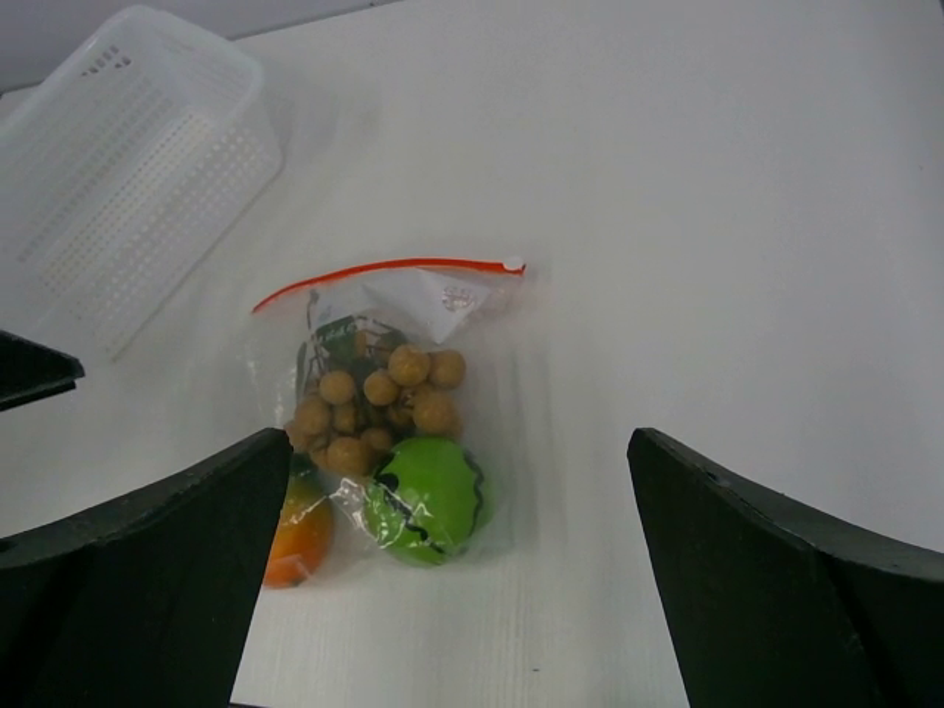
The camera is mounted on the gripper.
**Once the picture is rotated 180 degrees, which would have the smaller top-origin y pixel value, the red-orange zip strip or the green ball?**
The green ball.

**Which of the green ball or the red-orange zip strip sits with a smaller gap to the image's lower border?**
The green ball.

